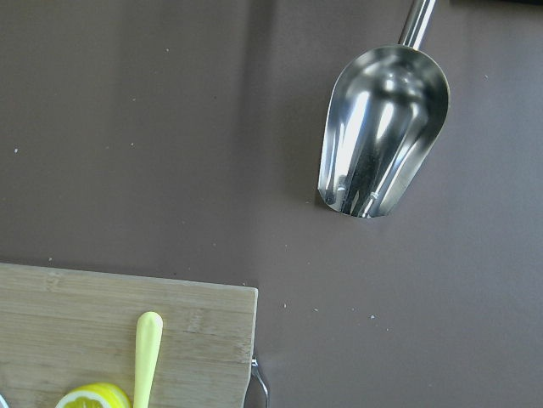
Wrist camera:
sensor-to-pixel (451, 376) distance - 35.6 centimetres
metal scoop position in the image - (381, 132)
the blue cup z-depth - blue cup not visible
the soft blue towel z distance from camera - not visible
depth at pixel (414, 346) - 35.8 centimetres
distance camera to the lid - not in this picture
